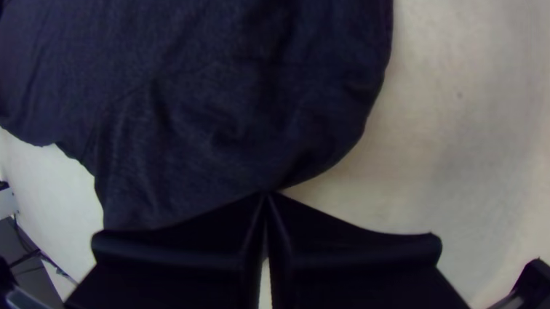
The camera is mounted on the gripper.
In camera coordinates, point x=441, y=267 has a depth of 13 centimeters.
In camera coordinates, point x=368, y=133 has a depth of 12 centimeters.
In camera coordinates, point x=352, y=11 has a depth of 10 centimeters.
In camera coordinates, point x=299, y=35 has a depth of 11 centimeters.
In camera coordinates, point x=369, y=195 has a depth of 13 centimeters.
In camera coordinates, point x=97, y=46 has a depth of 14 centimeters.
